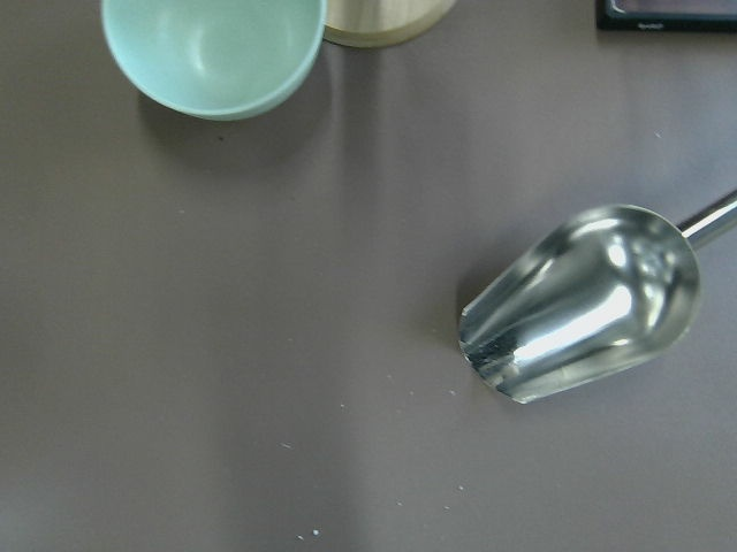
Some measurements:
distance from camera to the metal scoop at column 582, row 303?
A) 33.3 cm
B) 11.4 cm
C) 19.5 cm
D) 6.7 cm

A

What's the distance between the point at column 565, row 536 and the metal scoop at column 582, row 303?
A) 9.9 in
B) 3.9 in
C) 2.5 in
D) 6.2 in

D

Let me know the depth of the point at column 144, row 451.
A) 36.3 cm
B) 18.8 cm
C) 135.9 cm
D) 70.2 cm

A

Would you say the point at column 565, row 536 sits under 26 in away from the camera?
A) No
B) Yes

B

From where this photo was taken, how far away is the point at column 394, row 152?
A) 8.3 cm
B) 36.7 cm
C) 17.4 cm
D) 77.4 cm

B

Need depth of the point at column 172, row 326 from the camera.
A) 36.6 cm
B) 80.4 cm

A

